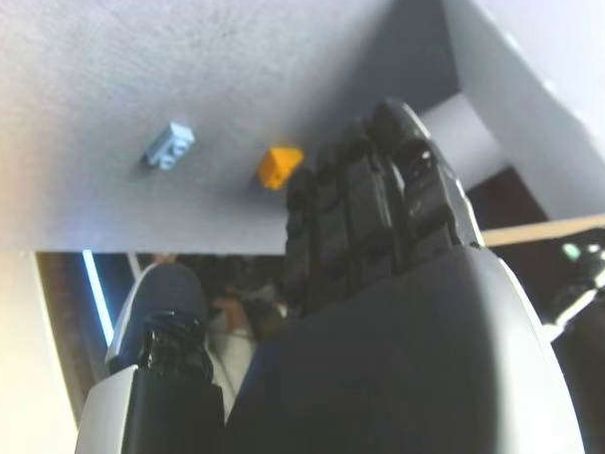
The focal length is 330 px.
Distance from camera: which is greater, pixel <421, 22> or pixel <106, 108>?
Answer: pixel <421, 22>
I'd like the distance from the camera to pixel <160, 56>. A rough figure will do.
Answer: roughly 18 cm
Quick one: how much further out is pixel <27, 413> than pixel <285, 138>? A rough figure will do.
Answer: roughly 11 cm
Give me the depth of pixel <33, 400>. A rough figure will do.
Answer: roughly 41 cm
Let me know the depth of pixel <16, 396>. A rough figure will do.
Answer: roughly 40 cm
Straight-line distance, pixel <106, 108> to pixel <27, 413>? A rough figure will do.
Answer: roughly 43 cm
